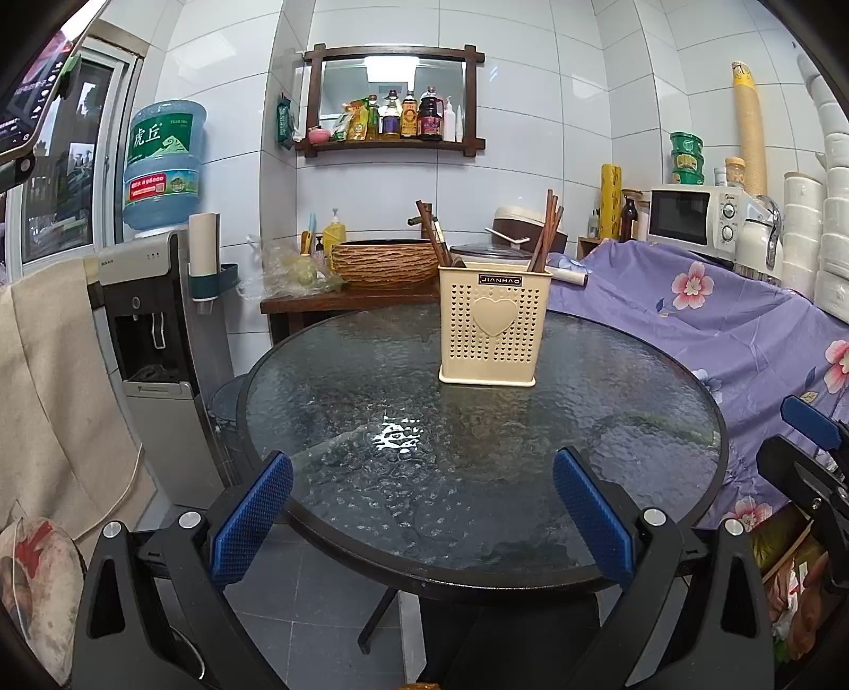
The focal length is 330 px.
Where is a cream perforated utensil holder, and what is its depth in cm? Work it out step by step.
Position in the image: (493, 308)
Endpoints: (441, 322), (543, 326)
Apparent span = √((543 - 441)² + (326 - 322)²) = 102 px
Real span ≈ 13.1 cm
Depth = focal length · real span / apparent span = 330 · 13.1 / 102 = 42.4 cm
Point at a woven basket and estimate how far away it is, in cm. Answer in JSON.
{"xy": [378, 264], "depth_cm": 93.1}
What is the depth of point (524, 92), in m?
1.072
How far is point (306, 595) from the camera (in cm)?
70.8
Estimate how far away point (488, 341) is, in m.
0.414
